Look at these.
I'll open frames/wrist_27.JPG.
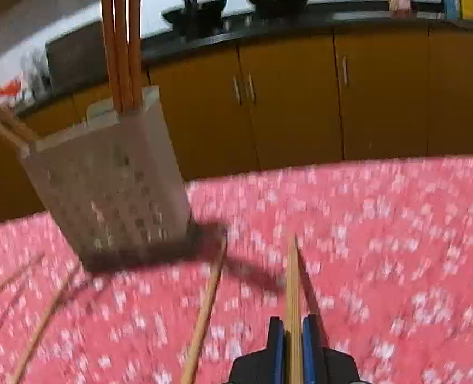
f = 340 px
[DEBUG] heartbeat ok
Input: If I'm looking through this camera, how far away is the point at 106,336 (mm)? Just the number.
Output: 244
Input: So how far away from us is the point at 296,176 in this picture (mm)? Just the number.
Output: 400
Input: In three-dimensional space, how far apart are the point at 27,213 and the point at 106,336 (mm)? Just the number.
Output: 1872
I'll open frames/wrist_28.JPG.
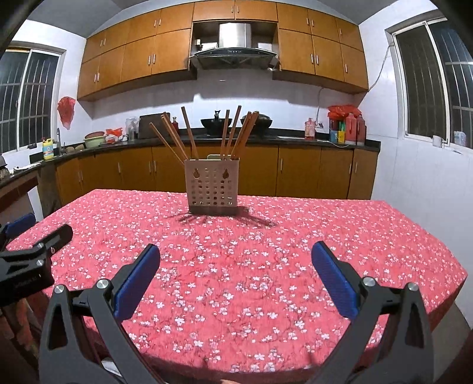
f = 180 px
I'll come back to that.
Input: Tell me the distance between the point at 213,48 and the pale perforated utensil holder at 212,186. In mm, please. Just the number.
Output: 1614
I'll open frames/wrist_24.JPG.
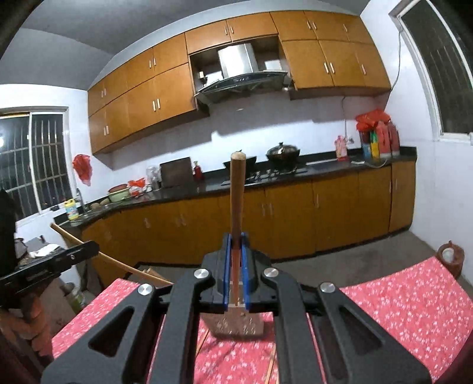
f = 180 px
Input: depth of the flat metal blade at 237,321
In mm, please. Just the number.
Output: 304
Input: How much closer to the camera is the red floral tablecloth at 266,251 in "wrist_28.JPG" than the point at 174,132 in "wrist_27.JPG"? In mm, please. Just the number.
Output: 1147
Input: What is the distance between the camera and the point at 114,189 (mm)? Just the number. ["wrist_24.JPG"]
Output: 2001
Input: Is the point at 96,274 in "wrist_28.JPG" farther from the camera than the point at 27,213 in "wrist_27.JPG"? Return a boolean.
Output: False
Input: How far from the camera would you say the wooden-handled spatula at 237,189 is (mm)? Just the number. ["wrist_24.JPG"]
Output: 90
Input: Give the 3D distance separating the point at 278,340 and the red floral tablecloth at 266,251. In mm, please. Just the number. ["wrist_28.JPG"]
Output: 181
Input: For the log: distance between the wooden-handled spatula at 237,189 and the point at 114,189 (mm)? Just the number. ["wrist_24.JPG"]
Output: 2485
